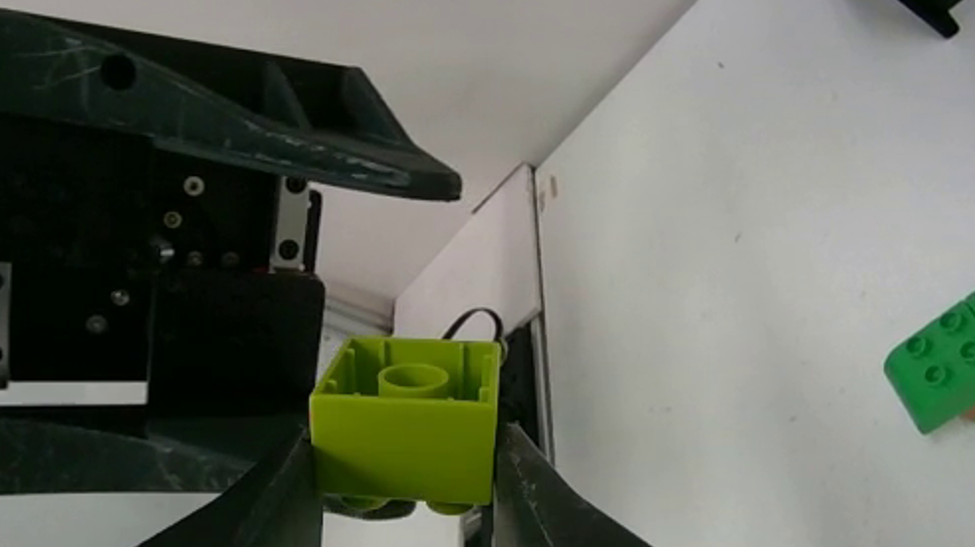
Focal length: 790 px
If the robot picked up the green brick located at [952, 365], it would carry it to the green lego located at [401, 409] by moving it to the left in the frame.
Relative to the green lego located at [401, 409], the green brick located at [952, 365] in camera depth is farther.
